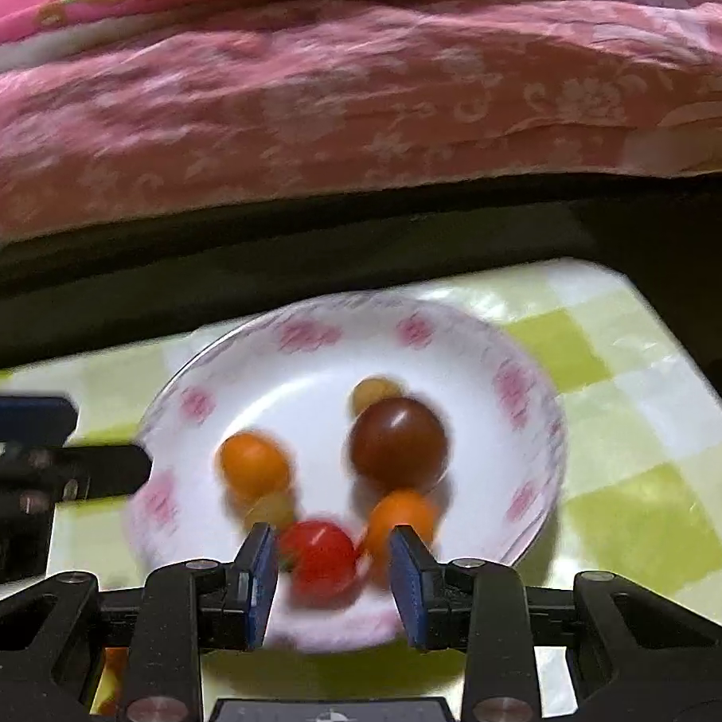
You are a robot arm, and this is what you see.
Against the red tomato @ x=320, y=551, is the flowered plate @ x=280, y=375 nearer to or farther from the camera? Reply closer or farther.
farther
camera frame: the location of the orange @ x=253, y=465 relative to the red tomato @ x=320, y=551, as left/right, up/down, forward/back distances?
left by 1.1 inches, up by 1.0 inches and forward by 1.6 inches
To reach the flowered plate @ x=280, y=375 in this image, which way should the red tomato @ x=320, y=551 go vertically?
up
